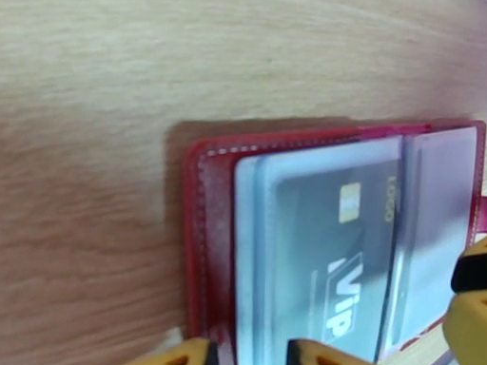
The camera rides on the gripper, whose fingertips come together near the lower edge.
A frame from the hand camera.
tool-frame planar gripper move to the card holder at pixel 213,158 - left: 1 centimeter, up: 4 centimeters
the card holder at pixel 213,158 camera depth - 9 centimeters
